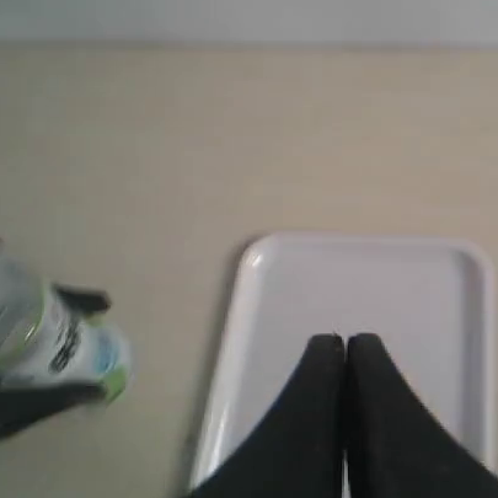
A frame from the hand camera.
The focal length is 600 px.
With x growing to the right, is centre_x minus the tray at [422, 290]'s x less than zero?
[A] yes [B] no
[A]
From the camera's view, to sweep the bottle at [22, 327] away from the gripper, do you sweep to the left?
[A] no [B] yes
[B]
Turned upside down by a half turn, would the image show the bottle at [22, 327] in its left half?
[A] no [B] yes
[A]
